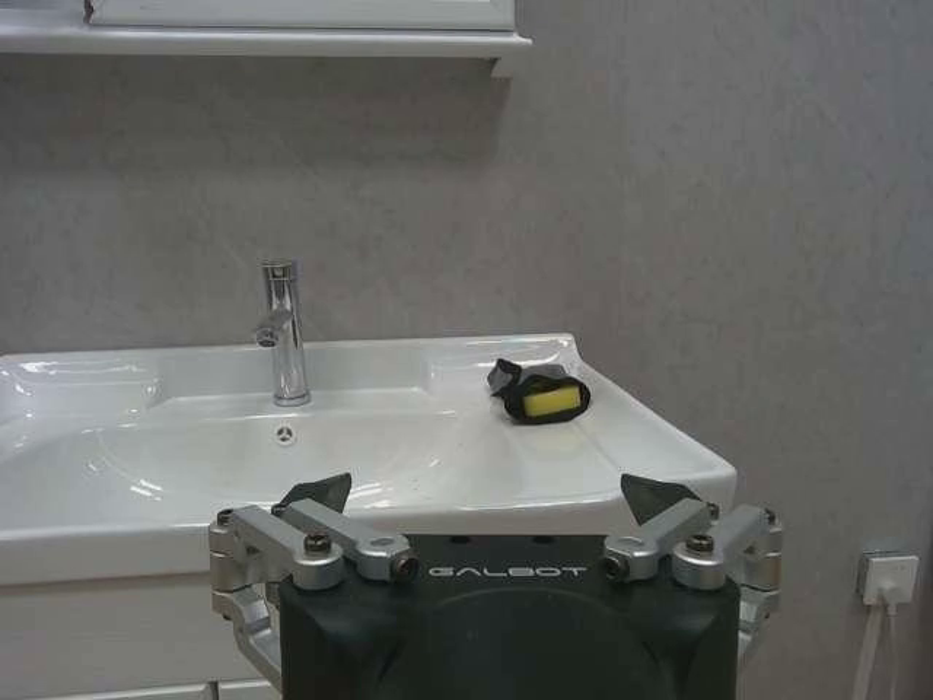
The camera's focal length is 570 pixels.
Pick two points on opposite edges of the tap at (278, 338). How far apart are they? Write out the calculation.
Actual span: about 19.1 cm
Edges: (271, 262), (286, 405)
Span in the image = sqrt((286 - 271)^2 + (405 - 262)^2) = 144 px
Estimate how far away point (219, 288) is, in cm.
79.8
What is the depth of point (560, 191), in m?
0.820
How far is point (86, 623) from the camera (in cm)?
39.1
